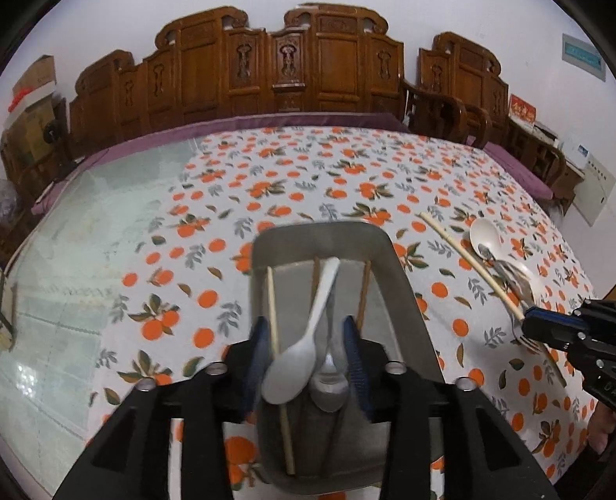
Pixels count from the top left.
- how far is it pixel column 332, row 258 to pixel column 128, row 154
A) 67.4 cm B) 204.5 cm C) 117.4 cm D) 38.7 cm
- C
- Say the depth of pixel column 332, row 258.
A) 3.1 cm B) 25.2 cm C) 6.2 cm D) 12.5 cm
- B
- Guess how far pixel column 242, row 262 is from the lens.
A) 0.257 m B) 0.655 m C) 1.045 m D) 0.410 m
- A
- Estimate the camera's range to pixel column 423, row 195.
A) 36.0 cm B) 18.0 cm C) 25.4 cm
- A
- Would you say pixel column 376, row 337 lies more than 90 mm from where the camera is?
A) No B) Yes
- B
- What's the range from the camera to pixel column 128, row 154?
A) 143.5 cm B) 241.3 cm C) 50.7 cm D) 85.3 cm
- D
